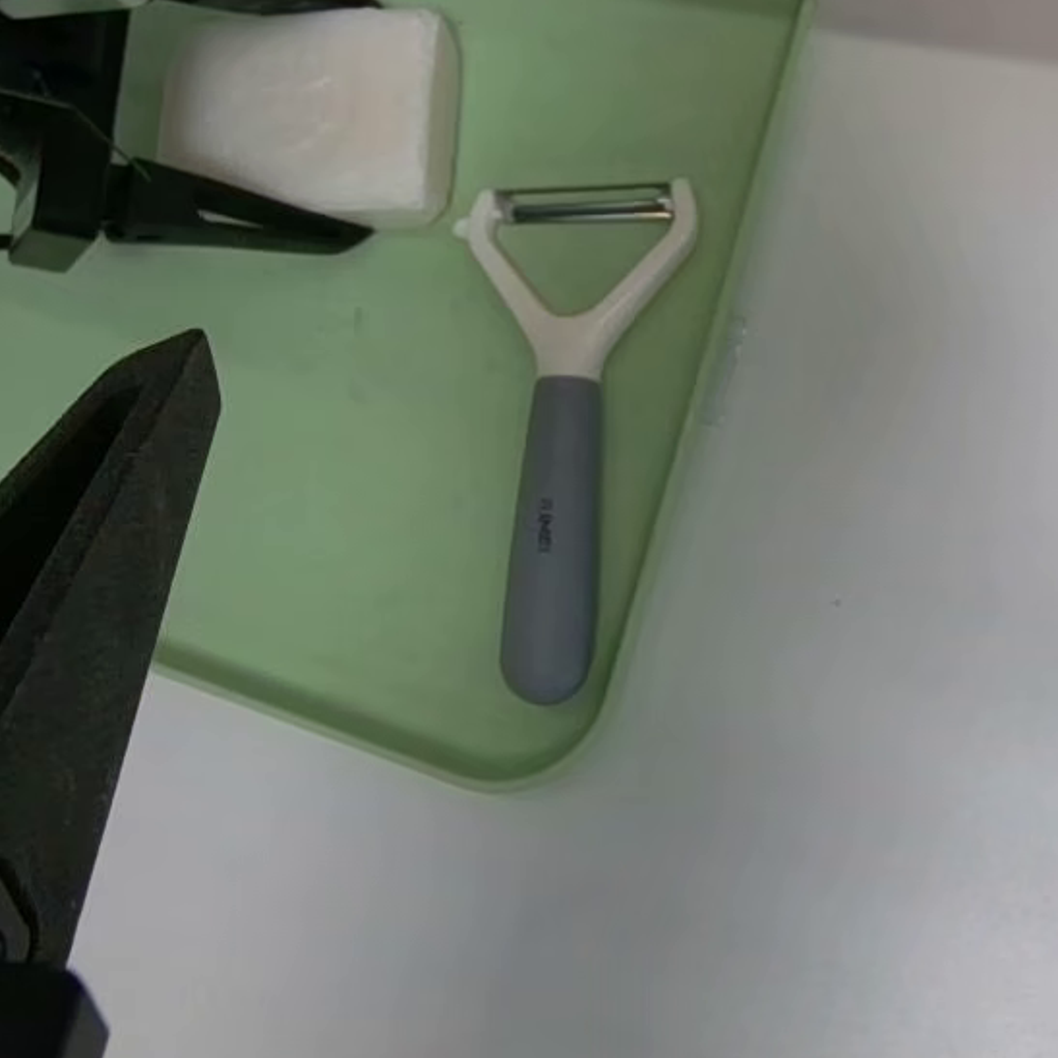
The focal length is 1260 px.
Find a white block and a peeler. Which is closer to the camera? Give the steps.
White block: at (310, 109), depth ≈ 35.6 cm
Peeler: at (550, 583), depth ≈ 32.3 cm
Compare the depths: 32.3 < 35.6
Closer to the camera: peeler
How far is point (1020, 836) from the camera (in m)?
0.302
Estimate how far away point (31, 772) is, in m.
0.081
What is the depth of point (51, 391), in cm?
39.5
